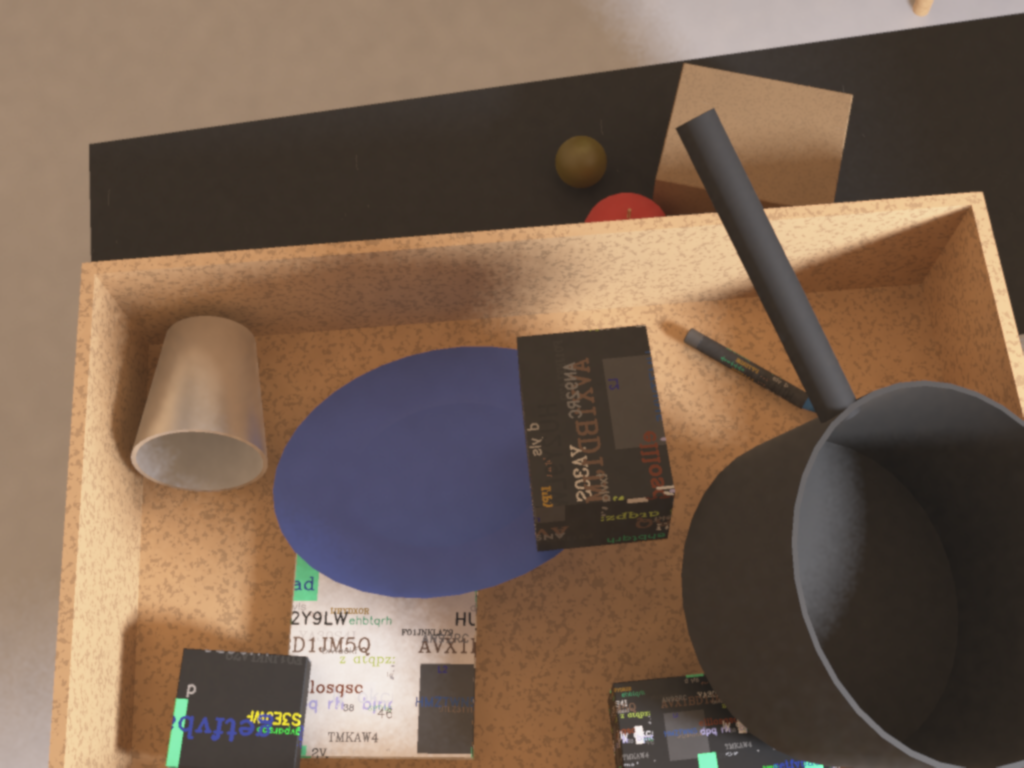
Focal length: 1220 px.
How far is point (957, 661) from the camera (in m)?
0.736
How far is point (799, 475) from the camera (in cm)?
60.4
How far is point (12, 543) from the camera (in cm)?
179.5
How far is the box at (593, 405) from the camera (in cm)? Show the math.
True size ≈ 13.1 cm
Endpoints: (585, 330), (608, 544)
Size in the image = √((608 - 585)² + (544 - 330)²) = 215 px
Depth = focal length · true size / size in the image = 1220 · 13.1 / 215 = 74.3 cm
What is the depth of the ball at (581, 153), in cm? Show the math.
True size ≈ 3.8 cm
Endpoints: (581, 136), (581, 187)
Size in the image = 187 - 136 = 51 px
Depth = focal length · true size / size in the image = 1220 · 3.8 / 51 = 90.9 cm
